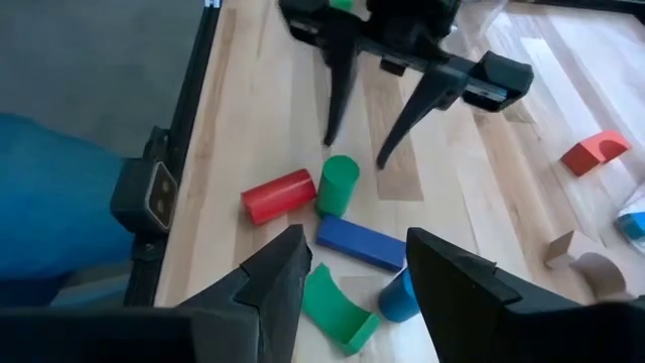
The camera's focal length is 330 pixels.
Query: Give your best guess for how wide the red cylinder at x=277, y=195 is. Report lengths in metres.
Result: ~0.029 metres
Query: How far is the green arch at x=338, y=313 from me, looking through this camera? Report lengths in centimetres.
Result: ~24.8 centimetres
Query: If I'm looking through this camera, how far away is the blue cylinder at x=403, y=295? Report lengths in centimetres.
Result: ~21.9 centimetres
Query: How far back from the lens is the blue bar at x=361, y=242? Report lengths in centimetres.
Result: ~27.5 centimetres
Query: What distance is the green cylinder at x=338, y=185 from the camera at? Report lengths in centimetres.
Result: ~25.0 centimetres
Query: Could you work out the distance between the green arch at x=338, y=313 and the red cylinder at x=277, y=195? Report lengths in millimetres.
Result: ~104 millimetres
